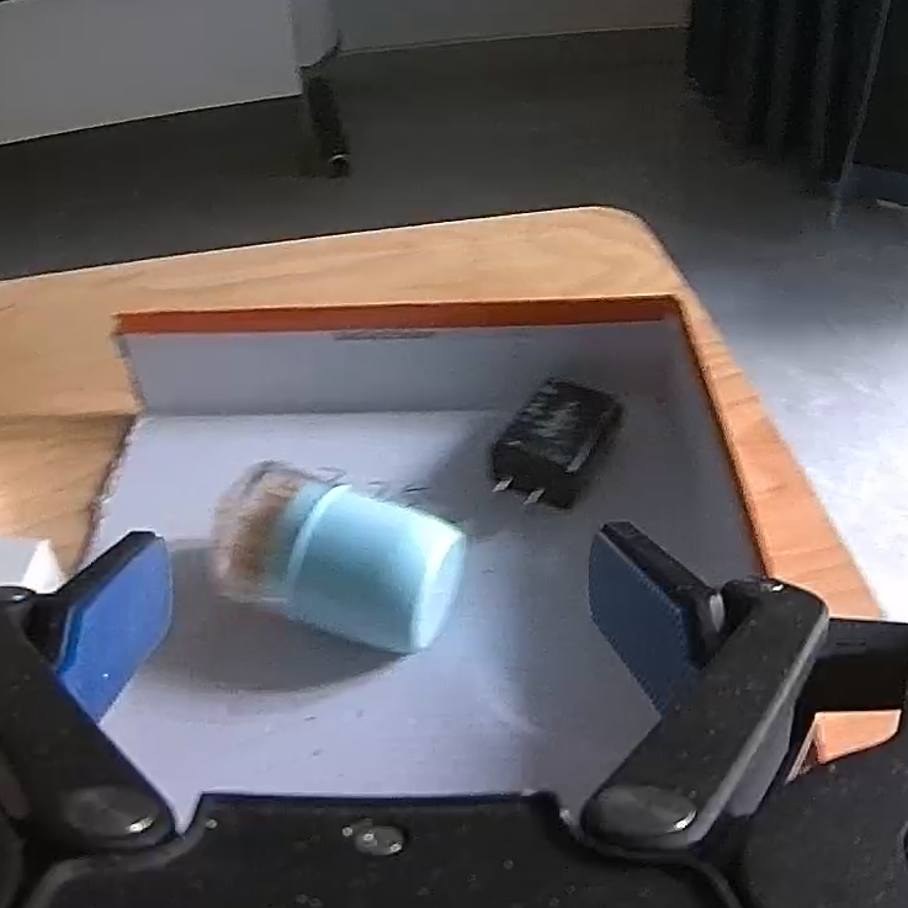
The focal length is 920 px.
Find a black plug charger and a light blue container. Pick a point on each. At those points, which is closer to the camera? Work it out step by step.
Black plug charger: pixel (555, 441), depth ≈ 31.8 cm
Light blue container: pixel (349, 564), depth ≈ 25.5 cm
Depths: 25.5 < 31.8
Answer: light blue container
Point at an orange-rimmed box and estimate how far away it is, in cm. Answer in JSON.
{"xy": [373, 373], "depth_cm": 35.9}
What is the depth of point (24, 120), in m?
1.181
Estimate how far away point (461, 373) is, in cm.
35.5
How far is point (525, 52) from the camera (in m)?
1.645
